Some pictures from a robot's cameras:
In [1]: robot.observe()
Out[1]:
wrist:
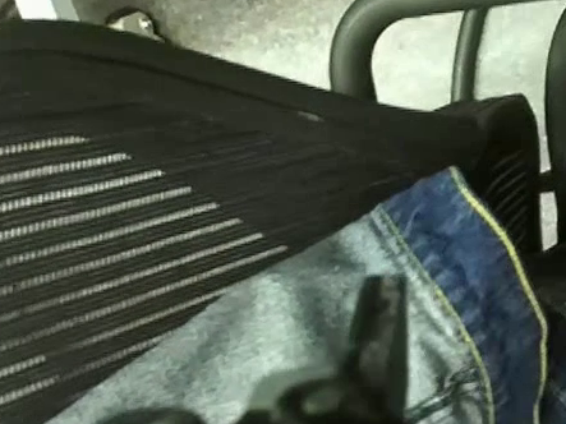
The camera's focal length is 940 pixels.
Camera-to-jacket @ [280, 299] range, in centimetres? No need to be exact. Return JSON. {"value_cm": 42}
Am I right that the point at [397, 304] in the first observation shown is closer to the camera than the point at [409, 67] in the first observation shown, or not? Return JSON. {"value": true}
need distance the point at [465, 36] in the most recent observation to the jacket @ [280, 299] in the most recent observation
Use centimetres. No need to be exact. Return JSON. {"value_cm": 80}
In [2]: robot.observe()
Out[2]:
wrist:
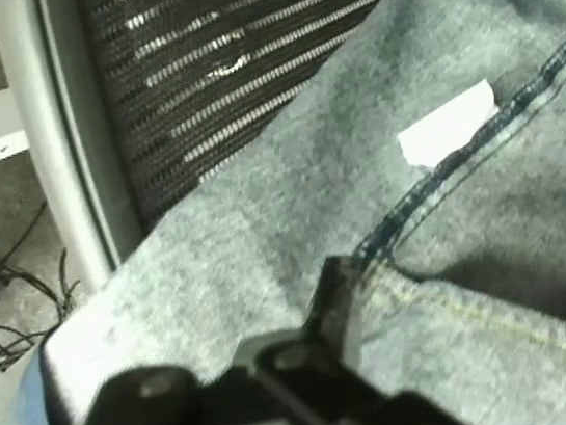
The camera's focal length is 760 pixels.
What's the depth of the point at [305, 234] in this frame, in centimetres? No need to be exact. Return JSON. {"value_cm": 28}
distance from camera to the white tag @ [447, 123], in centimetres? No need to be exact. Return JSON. {"value_cm": 29}
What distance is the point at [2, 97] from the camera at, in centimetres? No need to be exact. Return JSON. {"value_cm": 85}
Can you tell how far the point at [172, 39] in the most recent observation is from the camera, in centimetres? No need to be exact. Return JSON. {"value_cm": 28}
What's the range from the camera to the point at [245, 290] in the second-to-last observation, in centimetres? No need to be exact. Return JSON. {"value_cm": 43}
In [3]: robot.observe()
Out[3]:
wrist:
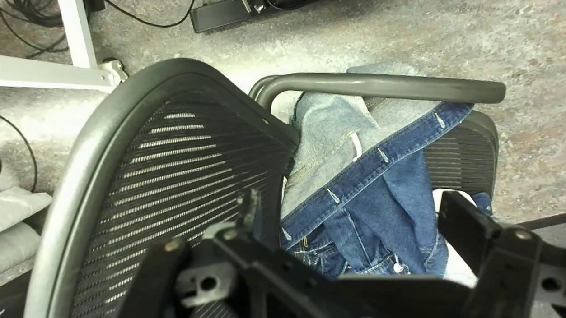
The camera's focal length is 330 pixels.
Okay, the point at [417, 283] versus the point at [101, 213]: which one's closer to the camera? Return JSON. {"value": "point at [417, 283]"}
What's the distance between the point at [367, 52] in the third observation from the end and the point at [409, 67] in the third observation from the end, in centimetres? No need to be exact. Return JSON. {"value_cm": 70}
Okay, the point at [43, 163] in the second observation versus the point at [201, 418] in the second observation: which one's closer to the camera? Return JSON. {"value": "point at [201, 418] in the second observation"}
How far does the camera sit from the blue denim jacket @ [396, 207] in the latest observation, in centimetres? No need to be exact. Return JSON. {"value_cm": 60}
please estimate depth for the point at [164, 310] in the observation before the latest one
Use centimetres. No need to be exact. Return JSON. {"value_cm": 26}
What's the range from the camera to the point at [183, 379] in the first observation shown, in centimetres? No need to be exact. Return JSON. {"value_cm": 40}
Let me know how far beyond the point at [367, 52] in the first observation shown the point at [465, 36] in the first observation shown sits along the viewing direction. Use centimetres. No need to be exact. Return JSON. {"value_cm": 62}
